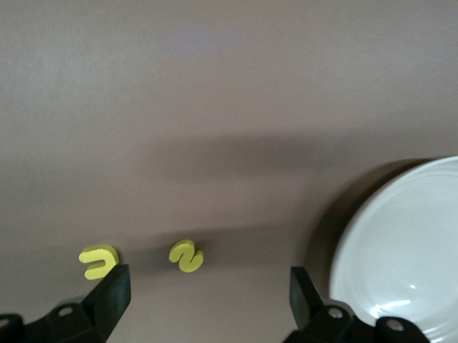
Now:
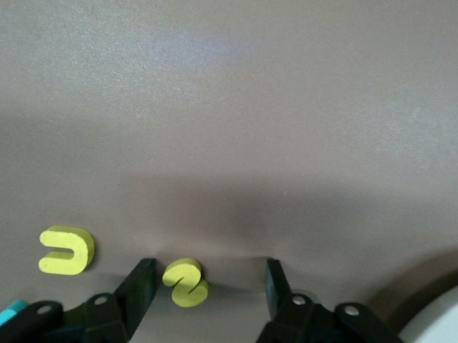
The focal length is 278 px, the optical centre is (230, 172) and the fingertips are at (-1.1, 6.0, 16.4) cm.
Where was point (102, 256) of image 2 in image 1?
[125, 257]
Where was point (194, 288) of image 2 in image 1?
[192, 258]
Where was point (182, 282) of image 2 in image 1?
[183, 256]
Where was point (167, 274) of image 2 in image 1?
[171, 254]
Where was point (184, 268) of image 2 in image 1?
[181, 247]
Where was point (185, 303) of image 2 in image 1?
[190, 269]
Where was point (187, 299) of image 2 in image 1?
[190, 266]
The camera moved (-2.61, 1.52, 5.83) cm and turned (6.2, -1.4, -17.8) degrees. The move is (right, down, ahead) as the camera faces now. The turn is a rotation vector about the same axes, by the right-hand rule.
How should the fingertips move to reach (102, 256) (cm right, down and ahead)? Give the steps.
Same point in image 1: (125, 257)
Lens distortion: small
Corrected for the turn = (125, 257) rotated by (-6.2, 1.4, 17.8) degrees = (103, 253)
Shift in y = 253 - 256 = -3 px, too small to triangulate
Depth: about 14.9 cm
Right of the camera = (x - centre x) * depth / focal length = (102 - 230) * 14.9 / 278 = -6.9 cm
Down from the camera = (y - centre y) * depth / focal length = (256 - 172) * 14.9 / 278 = 4.5 cm
Offset = (right, down, depth) - fingertips = (-6.9, 4.5, 14.9) - (-1.1, 6.0, 16.4) = (-5.8, -1.5, -1.5) cm
Would closing now pinch that exact spot? no
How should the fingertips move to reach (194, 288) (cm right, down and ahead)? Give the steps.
Same point in image 1: (192, 258)
Lens distortion: small
Corrected for the turn = (192, 258) rotated by (-6.2, 1.4, 17.8) degrees = (168, 276)
Shift in x = 168 - 194 = -26 px
Pixels from centre = 168 - 230 = -62 px
Depth = (focal length * move right - pixels from centre * move ahead) / shift = (278 * (-2.61) - (-62) * 5.83) / (-26) = (-725.58 - (-361.46)) / (-26) = -364.12 / (-26) = 14.0 cm
Right of the camera = (x - centre x) * depth / focal length = (194 - 230) * 14.0 / 278 = -1.8 cm
Down from the camera = (y - centre y) * depth / focal length = (288 - 172) * 14.0 / 278 = 5.8 cm
Offset = (right, down, depth) - fingertips = (-1.8, 5.8, 14.0) - (-1.1, 6.0, 16.4) = (-0.7, -0.2, -2.4) cm
Would closing now pinch that exact spot? yes
